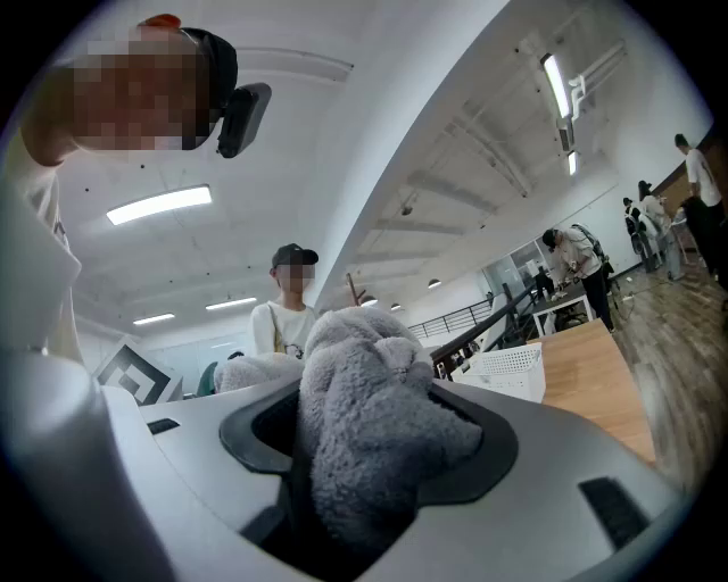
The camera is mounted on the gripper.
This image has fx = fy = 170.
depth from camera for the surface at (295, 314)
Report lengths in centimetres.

65.3 cm

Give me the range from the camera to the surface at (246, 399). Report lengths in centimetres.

6.3 cm

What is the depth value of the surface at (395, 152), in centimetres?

77.8 cm

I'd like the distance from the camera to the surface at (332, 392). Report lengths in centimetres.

7.1 cm

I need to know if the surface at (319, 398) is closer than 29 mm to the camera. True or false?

False

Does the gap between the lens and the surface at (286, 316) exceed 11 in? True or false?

True

